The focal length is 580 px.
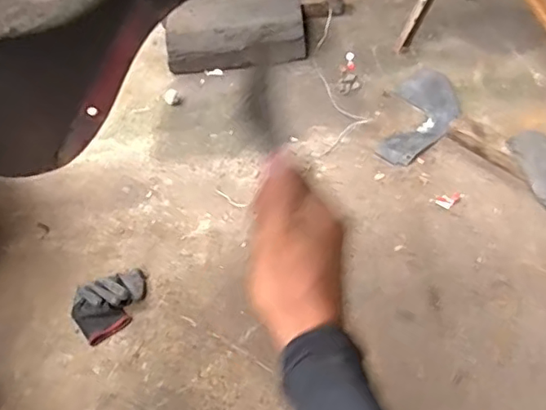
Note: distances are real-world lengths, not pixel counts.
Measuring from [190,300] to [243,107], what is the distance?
0.55m

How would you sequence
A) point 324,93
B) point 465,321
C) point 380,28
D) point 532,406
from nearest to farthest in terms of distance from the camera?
point 532,406
point 465,321
point 324,93
point 380,28

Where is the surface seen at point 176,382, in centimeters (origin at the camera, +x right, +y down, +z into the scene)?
(-15.1, 28.0, 92.5)

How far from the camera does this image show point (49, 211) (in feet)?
3.98

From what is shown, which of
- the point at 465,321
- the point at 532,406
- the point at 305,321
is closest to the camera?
the point at 305,321

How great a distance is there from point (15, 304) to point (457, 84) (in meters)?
1.05

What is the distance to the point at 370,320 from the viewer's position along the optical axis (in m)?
1.00

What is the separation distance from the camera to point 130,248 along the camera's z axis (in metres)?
1.13

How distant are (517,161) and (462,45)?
0.46 metres

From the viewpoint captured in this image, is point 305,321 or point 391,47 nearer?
point 305,321

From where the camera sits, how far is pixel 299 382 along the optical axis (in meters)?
0.34

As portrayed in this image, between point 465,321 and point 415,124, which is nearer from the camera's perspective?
point 465,321

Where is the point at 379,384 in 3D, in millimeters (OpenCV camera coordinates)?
(169, 286, 923)

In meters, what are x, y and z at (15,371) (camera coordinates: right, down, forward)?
(-0.424, 0.273, 0.977)

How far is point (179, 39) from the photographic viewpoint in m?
1.47

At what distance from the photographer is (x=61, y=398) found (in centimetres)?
93.4

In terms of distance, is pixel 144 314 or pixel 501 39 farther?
pixel 501 39

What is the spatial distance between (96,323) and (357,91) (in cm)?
77.7

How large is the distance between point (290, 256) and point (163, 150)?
0.99 m

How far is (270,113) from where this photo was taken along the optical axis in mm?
1365

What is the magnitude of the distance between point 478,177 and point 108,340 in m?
0.76

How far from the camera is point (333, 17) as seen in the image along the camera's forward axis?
5.071 feet

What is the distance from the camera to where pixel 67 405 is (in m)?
0.92
